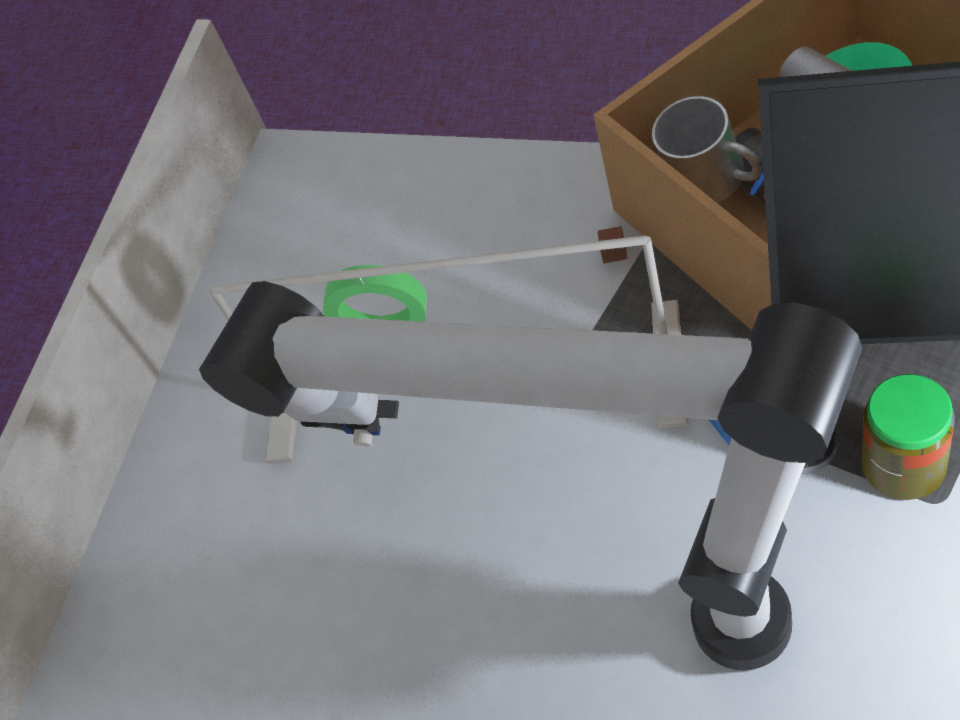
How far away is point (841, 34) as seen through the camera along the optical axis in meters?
1.639

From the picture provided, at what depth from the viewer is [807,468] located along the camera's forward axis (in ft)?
4.450

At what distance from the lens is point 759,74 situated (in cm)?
158.7

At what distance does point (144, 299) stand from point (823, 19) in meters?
0.877

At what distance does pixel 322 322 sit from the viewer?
1001mm

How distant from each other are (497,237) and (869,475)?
53.9 cm

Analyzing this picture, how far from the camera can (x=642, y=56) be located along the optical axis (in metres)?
2.577

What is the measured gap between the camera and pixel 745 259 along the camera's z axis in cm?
136.4

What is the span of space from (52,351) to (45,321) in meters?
1.182

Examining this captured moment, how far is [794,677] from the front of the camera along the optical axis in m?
1.260

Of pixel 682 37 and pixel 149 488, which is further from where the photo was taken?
pixel 682 37

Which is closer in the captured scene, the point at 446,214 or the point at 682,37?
the point at 446,214

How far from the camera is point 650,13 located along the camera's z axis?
8.644 ft

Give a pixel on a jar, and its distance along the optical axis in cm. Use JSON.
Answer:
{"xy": [907, 436], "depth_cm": 123.7}

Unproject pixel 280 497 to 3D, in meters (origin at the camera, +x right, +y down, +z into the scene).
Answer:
(-0.223, 0.154, 1.490)

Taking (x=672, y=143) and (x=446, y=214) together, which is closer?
(x=672, y=143)

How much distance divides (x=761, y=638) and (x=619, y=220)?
0.559 metres

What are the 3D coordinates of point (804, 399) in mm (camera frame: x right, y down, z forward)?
(203, 25, 833)

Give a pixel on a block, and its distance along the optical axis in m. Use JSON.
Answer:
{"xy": [613, 253], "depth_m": 1.549}
